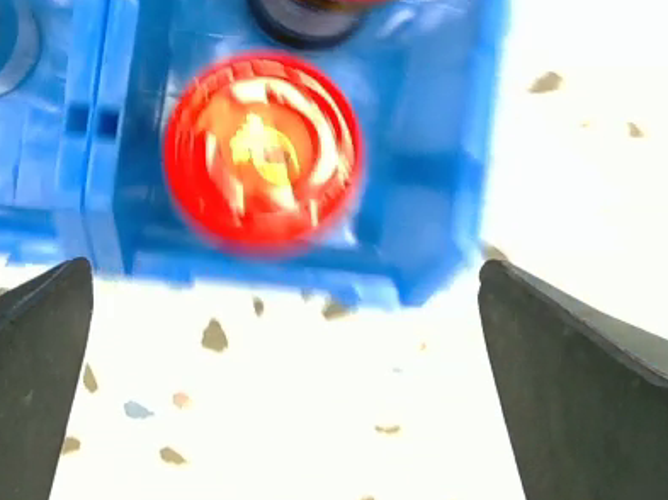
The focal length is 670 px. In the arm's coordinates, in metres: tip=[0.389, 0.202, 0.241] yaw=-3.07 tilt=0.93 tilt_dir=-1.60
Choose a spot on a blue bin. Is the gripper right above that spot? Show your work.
Blue bin: at (415, 73)
Where the gripper would land: (257, 259)
Error right in the image ≈ 0.089 m
Error up in the image ≈ 0.089 m
Image right, in the arm's axes = (cos(yaw), sin(yaw)) = (cos(-3.07), sin(-3.07)) = (-0.997, -0.072)
Image up, in the arm's axes = (-sin(yaw), cos(yaw)) = (0.072, -0.997)
Move = error right × image right + error up × image up = 0.089 × (-0.997, -0.072) + 0.089 × (0.072, -0.997) = (-0.082, -0.095) m
Target = tip + move = (0.389, 0.202) + (-0.082, -0.095) = (0.307, 0.107) m
Distance to move = √((-0.082)² + (-0.095)²) = 0.125 m
Lined up (within 0.02 m)? 0.125 ≥ 0.02, so no
